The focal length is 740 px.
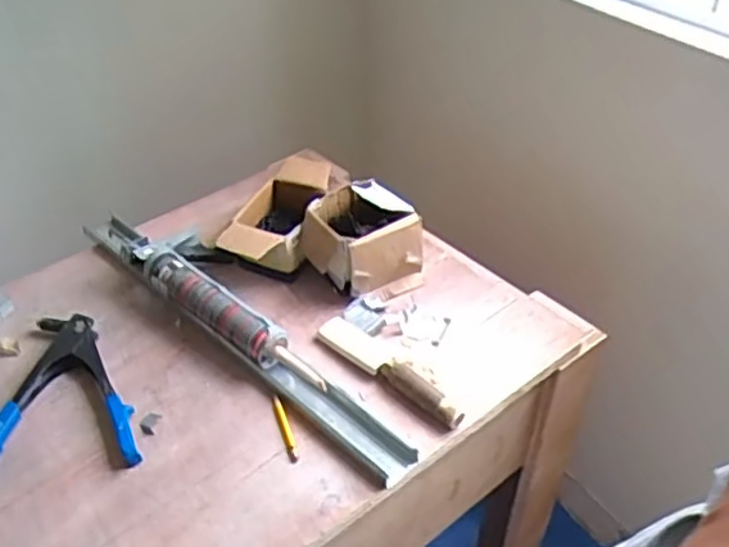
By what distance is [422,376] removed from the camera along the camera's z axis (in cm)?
92.8

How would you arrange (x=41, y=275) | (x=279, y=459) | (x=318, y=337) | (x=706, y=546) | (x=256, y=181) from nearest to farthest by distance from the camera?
1. (x=706, y=546)
2. (x=279, y=459)
3. (x=318, y=337)
4. (x=41, y=275)
5. (x=256, y=181)

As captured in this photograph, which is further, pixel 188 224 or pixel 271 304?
pixel 188 224

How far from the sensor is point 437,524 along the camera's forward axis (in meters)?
0.97

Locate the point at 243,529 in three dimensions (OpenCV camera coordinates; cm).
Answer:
(-12.5, 26.4, 76.2)

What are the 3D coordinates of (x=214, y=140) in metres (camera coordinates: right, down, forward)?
(-0.252, -0.224, 1.241)

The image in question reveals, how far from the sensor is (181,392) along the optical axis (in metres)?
0.90

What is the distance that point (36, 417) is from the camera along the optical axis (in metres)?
0.88

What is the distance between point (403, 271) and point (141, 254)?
0.36 metres

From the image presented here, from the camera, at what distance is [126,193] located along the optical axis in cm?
126.3

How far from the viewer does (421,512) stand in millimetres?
927

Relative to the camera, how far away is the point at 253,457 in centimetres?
82.7

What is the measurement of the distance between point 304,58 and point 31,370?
622mm

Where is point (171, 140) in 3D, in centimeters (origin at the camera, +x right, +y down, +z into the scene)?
(-30.9, -21.3, 117.7)

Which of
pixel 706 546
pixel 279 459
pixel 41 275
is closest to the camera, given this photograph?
pixel 706 546

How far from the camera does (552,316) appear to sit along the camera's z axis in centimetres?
101.6

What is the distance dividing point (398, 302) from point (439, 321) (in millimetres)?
61

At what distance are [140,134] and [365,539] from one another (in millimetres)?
671

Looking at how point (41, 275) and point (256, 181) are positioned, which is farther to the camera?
point (256, 181)

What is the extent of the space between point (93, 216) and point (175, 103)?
339 millimetres

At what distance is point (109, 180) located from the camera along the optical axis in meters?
1.21

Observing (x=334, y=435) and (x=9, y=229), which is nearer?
(x=334, y=435)

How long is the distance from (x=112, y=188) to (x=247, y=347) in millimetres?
496
